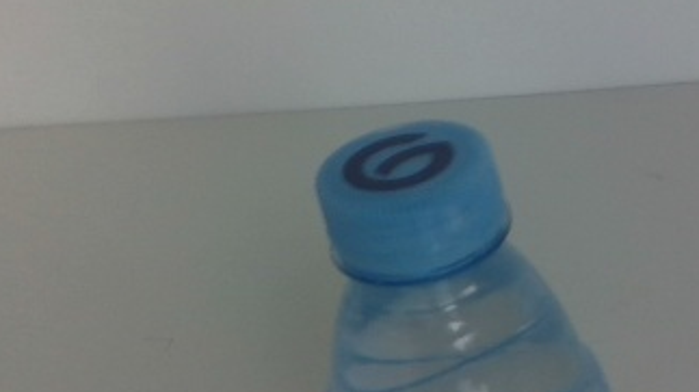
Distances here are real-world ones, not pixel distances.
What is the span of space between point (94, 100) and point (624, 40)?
1.060ft

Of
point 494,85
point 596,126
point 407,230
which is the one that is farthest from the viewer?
point 494,85

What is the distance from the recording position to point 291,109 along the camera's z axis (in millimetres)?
591

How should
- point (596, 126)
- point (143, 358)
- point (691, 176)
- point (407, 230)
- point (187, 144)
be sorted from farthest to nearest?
point (187, 144), point (596, 126), point (691, 176), point (143, 358), point (407, 230)

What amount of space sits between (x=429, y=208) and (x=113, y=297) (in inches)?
13.03

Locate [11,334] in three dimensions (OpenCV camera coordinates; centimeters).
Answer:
(-15.2, 6.3, 44.4)

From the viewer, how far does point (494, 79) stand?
543 mm

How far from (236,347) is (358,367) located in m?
0.235

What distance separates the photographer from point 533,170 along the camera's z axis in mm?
473

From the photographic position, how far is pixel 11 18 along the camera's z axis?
0.603 meters

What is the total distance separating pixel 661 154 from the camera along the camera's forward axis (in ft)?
1.504

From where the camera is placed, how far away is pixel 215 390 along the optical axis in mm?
376

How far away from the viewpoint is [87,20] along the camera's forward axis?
59.1 cm

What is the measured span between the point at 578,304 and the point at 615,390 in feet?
0.172

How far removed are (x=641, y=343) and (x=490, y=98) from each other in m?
0.234

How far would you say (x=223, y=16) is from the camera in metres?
0.564

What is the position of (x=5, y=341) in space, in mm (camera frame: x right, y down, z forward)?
(-153, 65, 440)

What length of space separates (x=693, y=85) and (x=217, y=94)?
27.2 centimetres

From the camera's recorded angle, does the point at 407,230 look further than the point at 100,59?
No

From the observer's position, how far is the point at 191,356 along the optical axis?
39.9cm

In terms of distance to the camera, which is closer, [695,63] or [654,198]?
[654,198]

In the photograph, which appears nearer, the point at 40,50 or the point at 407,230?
the point at 407,230

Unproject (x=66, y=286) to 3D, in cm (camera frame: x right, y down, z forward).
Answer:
(-13.6, 4.4, 47.2)
